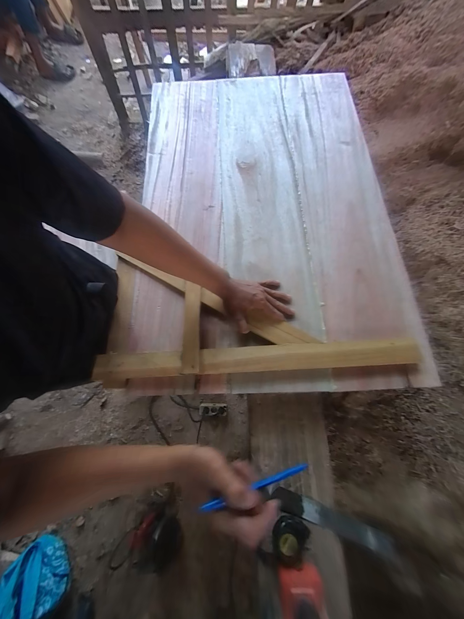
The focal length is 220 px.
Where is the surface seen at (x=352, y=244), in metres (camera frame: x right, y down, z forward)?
(0.325, -0.175, 0.580)

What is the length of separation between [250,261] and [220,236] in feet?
0.391

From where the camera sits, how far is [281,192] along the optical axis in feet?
2.111

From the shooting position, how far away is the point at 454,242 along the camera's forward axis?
24.70 inches

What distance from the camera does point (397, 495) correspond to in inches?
22.58

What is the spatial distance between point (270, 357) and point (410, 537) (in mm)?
647

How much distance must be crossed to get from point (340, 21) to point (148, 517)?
262.0 cm

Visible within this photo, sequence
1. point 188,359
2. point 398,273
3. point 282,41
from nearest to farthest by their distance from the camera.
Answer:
point 188,359, point 398,273, point 282,41

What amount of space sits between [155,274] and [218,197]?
30.3cm

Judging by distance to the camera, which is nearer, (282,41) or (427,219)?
(427,219)

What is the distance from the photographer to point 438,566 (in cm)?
56.9

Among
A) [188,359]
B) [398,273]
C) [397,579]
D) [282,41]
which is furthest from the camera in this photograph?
[282,41]

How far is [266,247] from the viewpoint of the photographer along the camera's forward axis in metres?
0.590

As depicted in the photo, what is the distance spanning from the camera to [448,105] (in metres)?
0.660

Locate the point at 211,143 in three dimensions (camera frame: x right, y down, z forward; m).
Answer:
(-0.065, -0.539, 0.702)

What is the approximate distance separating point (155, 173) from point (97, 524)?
166.3 centimetres

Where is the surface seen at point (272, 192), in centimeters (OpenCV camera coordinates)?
(12.1, -34.9, 64.7)

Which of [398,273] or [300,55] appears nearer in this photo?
[398,273]

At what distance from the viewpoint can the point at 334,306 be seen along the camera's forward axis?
54.1 cm

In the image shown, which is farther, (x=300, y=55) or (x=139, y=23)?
(x=139, y=23)

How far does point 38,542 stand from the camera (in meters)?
1.038

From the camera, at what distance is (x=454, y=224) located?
639 mm

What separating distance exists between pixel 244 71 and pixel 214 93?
0.178m
